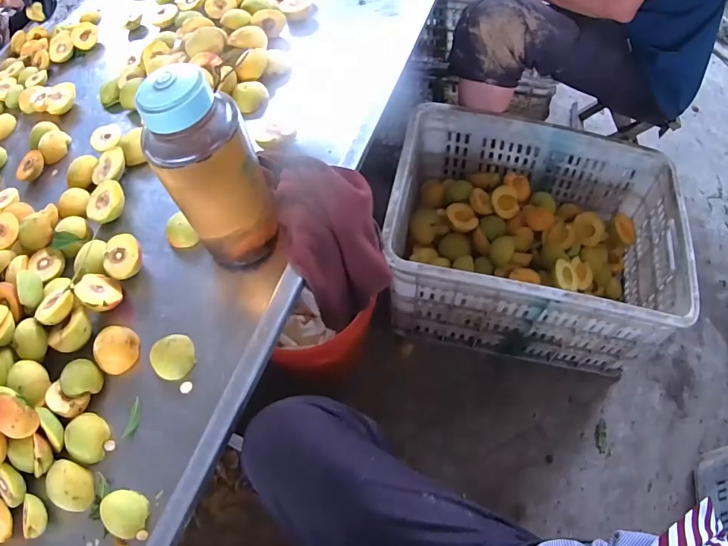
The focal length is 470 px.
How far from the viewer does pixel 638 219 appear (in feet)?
2.900

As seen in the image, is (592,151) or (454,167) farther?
(454,167)

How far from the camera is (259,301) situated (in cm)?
52.3

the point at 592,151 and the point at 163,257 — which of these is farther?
the point at 592,151

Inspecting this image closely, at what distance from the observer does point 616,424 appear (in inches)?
31.29

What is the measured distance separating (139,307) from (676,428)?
1015 mm

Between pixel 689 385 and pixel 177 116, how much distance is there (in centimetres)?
105.2

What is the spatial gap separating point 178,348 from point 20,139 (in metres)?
0.674

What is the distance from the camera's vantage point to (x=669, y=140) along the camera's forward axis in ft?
3.849

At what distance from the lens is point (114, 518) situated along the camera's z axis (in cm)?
38.1

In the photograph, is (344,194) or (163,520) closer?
(163,520)

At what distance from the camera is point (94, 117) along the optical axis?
710 mm

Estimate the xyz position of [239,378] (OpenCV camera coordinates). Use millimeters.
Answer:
(-117, 101, 423)

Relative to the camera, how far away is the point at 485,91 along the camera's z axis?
2.494 ft

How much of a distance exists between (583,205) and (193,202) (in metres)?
0.812

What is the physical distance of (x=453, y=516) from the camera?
1.188 feet

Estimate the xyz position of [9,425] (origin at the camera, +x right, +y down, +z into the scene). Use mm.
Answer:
(-370, 166, 369)

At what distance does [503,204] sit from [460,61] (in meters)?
0.280

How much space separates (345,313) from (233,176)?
0.713 feet

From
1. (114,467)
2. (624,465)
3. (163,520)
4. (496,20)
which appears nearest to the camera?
(163,520)

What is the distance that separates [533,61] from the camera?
0.706 meters

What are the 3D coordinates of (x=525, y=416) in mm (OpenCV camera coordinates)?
(310, 265, 811)

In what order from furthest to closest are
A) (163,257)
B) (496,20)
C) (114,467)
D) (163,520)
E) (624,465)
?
(624,465) → (496,20) → (163,257) → (114,467) → (163,520)
